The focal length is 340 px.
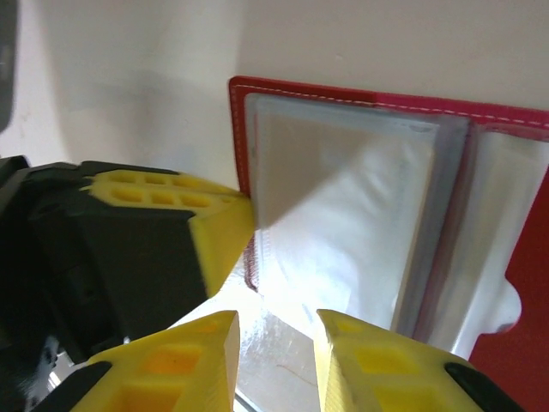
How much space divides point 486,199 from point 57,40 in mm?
260

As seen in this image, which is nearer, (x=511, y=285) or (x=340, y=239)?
(x=511, y=285)

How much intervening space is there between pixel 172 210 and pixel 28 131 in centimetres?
32.6

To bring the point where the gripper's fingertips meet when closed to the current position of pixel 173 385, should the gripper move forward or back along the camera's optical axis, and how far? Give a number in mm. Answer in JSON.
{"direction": "back", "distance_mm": 36}

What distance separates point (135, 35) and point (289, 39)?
93 millimetres

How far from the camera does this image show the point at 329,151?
9.9cm

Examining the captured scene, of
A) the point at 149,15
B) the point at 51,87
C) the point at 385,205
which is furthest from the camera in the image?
the point at 51,87

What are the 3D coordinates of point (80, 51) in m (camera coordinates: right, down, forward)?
(-0.117, -0.094, 0.203)

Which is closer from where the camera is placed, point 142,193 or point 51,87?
point 142,193

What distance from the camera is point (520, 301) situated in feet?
0.284

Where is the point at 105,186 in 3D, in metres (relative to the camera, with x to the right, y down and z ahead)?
(-0.061, -0.007, 0.121)

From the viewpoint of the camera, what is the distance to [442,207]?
0.285ft

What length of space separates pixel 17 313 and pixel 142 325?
0.134ft

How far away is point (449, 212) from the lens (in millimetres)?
88

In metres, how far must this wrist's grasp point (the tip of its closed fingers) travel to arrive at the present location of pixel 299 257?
0.036

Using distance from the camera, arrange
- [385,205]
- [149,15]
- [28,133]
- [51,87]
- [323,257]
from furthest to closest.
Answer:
[28,133]
[51,87]
[149,15]
[323,257]
[385,205]

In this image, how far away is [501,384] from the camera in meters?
0.098

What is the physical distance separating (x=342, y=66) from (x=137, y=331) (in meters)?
0.114

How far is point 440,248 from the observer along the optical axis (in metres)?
0.093

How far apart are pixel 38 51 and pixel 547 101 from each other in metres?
0.306

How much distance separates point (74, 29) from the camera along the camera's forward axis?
0.649 feet

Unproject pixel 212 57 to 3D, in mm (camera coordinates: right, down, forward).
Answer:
(-24, -59, 133)

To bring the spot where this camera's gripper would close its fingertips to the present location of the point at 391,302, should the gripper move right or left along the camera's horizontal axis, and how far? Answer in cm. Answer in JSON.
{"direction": "right", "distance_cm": 3.6}

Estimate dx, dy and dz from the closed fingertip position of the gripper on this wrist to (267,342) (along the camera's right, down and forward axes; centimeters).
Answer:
(-0.5, 4.3, 9.6)

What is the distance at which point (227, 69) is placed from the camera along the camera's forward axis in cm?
12.9

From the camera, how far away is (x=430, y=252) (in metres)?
0.093

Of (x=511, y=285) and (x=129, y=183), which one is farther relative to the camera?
(x=129, y=183)
